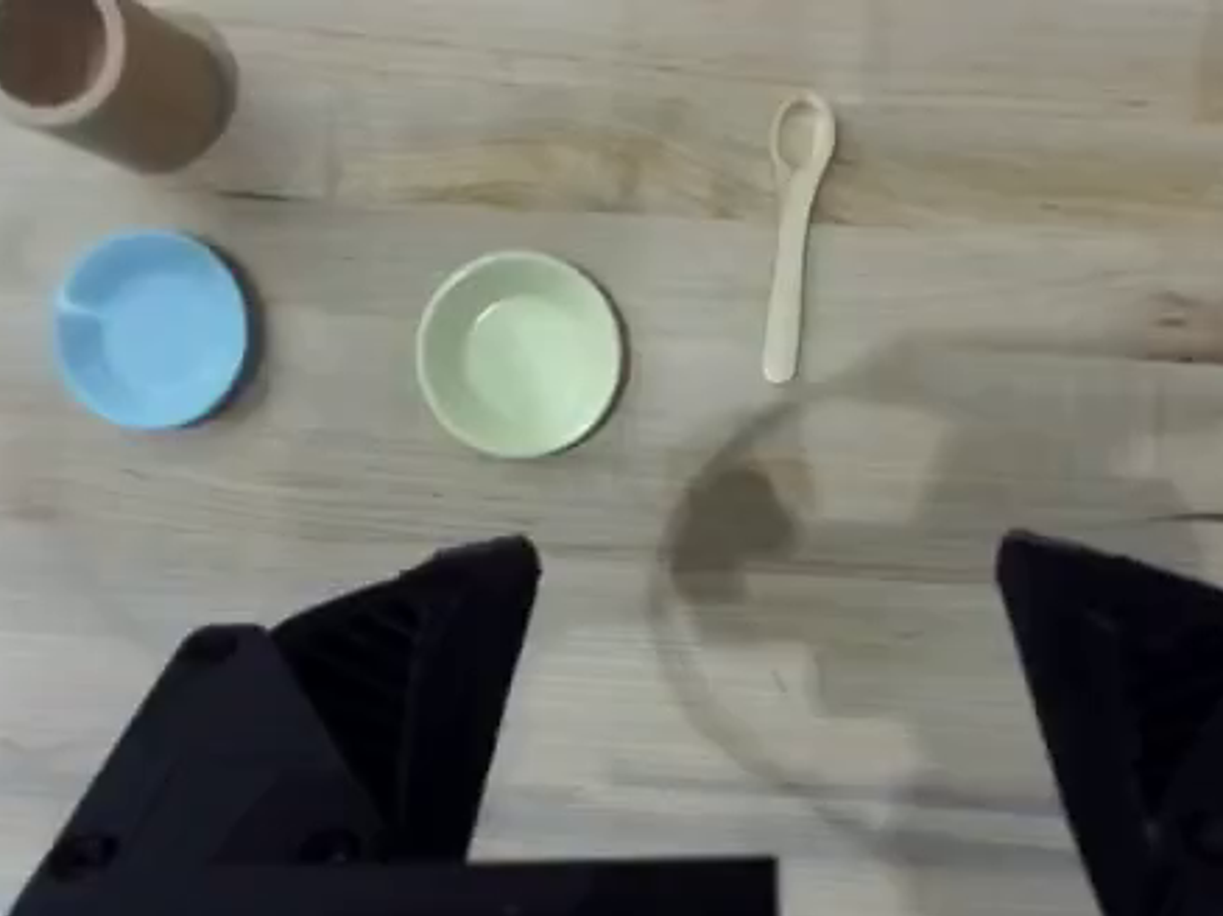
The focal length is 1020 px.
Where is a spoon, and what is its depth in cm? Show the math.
Location: (797, 163)
Opposite edges: (772, 380), (808, 94)
Apparent size = sqrt((808 - 772)^2 + (380 - 94)^2) = 288 px
Real size: about 11.0 cm
Distance from the camera = focal length * real size / apparent size = 1020 * 11.0 / 288 = 39.0 cm
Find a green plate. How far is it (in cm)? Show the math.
Location: (517, 336)
Opposite edges: (420, 354), (624, 354)
Apparent size = 624 - 420 = 204 px
Real size: about 8.0 cm
Distance from the camera = focal length * real size / apparent size = 1020 * 8.0 / 204 = 40.0 cm
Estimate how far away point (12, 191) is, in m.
0.41
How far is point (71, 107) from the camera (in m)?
0.35
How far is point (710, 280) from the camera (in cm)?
39.7
